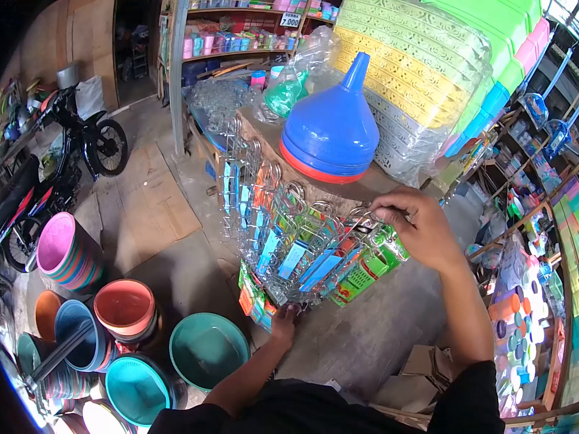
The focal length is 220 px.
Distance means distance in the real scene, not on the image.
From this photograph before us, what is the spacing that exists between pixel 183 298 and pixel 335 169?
1.338 metres

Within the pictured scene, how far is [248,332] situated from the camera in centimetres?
143.9

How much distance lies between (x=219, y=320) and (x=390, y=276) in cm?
139.5

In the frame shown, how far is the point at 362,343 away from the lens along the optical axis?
1327 mm

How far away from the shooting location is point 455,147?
0.445 metres

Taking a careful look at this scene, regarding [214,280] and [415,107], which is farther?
[214,280]

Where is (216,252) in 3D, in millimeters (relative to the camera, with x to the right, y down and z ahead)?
(-505, 239, 1469)

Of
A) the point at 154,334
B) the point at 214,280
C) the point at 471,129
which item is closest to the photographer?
the point at 471,129

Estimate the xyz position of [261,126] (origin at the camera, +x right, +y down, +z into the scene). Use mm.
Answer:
(-51, -156, 361)

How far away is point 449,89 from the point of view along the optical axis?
0.204m

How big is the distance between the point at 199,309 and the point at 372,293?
1261 mm

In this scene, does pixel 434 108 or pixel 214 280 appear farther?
pixel 214 280

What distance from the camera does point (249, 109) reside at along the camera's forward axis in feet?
1.244

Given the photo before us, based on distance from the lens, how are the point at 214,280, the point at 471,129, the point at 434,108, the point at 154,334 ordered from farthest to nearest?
the point at 214,280, the point at 154,334, the point at 471,129, the point at 434,108

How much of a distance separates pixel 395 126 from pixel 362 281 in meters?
0.378

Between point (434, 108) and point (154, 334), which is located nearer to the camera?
point (434, 108)

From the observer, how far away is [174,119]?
59.09 inches

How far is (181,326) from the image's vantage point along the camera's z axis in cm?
86.1

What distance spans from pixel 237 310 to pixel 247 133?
51.28 inches

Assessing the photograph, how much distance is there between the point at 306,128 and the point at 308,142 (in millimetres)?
19

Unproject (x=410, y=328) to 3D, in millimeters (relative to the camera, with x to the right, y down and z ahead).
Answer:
(930, 888, 1405)

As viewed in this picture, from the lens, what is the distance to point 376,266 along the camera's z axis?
1.522 ft

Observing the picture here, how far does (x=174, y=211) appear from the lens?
1553 mm
